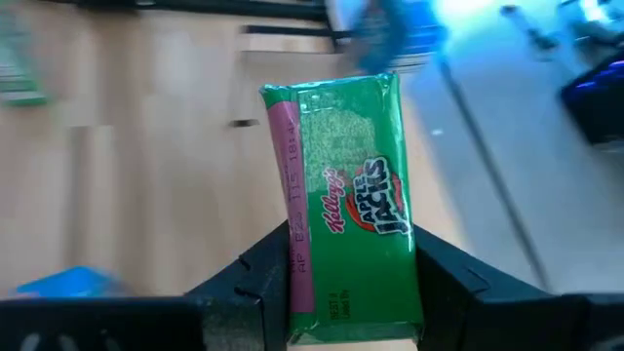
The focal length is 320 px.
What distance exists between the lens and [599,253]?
1.828 meters

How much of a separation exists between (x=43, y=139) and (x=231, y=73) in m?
0.269

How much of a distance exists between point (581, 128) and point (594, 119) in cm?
9.2

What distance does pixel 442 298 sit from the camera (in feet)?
0.221

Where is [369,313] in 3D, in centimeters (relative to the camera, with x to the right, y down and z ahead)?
(1.3, 3.4, 7.8)

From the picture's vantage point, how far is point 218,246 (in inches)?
15.84

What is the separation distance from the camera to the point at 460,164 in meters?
1.792

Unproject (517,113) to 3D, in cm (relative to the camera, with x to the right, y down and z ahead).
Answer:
(136.3, -42.4, 214.1)

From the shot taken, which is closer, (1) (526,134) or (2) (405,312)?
(2) (405,312)

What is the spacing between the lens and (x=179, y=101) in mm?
469

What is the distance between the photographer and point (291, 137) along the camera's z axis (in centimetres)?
8.6

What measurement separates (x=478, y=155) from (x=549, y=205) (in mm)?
529

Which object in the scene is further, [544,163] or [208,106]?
[544,163]

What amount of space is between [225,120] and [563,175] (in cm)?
231.7

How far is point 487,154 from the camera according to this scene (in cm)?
189.1

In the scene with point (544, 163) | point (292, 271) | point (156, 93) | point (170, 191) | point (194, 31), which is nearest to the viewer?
point (292, 271)

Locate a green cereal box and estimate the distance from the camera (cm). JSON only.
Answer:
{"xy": [348, 237], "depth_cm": 8.0}

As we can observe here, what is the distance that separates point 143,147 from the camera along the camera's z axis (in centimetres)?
42.5
